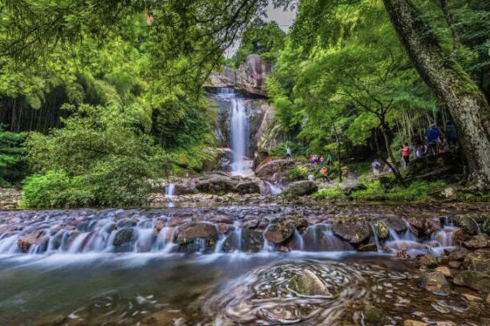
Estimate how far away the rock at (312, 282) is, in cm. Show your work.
Opposite edges: (289, 287), (327, 287)
True size ≈ 34.3 cm
Apparent size = 327 − 289 = 38 px
Focal length ≈ 240 px
Distance from the camera = focal length × true size / apparent size = 240 × 34.3 / 38 = 216.6 cm
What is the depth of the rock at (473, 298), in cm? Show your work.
Opposite edges: (461, 296), (483, 299)
True size ≈ 17.0 cm
Apparent size = √((483 − 461)² + (299 − 296)²) = 22 px
Distance from the camera = focal length × true size / apparent size = 240 × 17.0 / 22 = 185.5 cm
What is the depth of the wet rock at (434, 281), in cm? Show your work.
Opposite edges: (421, 283), (449, 283)
True size ≈ 23.9 cm
Apparent size = 449 − 421 = 28 px
Distance from the camera = focal length × true size / apparent size = 240 × 23.9 / 28 = 204.9 cm
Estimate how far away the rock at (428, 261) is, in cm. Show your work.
Opposite edges: (418, 261), (438, 261)
True size ≈ 23.3 cm
Apparent size = 438 − 418 = 20 px
Distance from the camera = focal length × true size / apparent size = 240 × 23.3 / 20 = 279.6 cm
